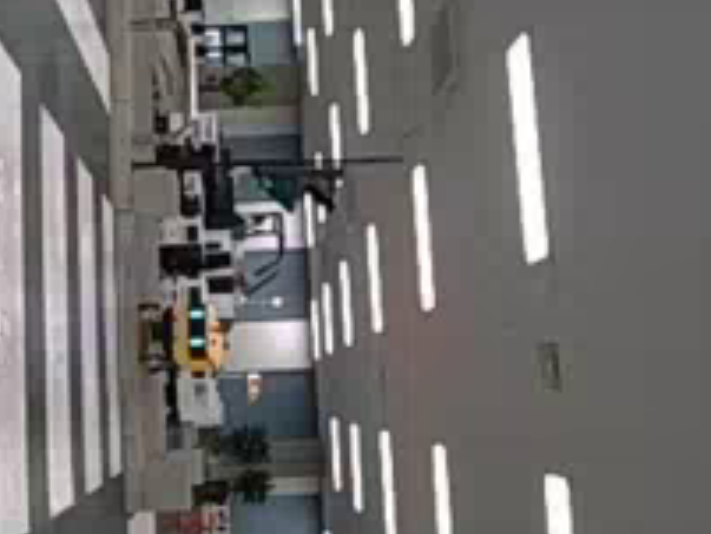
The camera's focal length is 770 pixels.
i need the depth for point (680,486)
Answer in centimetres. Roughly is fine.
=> about 318 cm
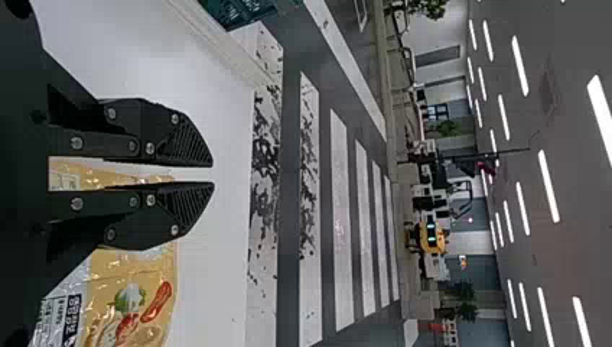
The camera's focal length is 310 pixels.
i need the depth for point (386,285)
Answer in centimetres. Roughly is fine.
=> about 482 cm
